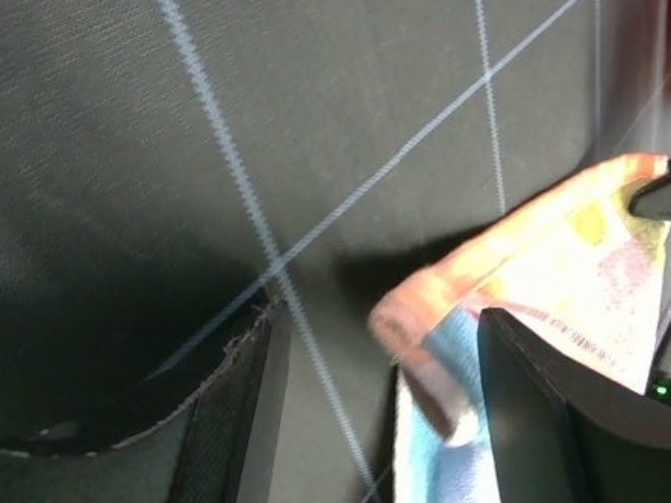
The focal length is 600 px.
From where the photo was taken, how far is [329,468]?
194 mm

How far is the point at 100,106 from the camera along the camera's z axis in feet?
0.363

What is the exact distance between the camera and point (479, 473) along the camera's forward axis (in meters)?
0.223

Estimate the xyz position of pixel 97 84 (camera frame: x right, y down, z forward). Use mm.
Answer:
(-42, -30, 109)

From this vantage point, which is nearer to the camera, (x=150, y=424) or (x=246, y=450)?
(x=150, y=424)

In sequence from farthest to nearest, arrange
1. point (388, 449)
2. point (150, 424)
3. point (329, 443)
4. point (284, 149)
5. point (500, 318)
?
point (388, 449)
point (329, 443)
point (284, 149)
point (500, 318)
point (150, 424)

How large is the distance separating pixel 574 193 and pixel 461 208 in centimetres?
9.4

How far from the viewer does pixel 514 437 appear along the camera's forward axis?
10.4cm

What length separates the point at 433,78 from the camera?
18.3 centimetres

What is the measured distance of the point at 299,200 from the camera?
0.504ft

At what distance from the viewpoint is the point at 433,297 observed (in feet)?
0.603

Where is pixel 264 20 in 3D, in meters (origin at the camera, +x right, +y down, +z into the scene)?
(-0.015, -0.051, 0.132)

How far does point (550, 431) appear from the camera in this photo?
0.080 meters

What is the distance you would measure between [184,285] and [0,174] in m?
0.044

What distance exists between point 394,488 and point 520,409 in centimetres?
12.8

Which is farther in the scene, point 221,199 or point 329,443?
point 329,443

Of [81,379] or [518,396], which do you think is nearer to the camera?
[518,396]

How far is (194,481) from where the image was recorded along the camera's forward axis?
0.080 m

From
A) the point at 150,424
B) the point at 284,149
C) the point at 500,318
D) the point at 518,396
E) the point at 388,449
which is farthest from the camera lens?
the point at 388,449

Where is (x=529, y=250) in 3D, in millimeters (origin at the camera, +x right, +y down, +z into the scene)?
(81, 0, 243)

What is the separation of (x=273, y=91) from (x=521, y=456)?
0.094 metres

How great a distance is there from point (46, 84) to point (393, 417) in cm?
15.9

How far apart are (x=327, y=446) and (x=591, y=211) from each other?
0.179 meters
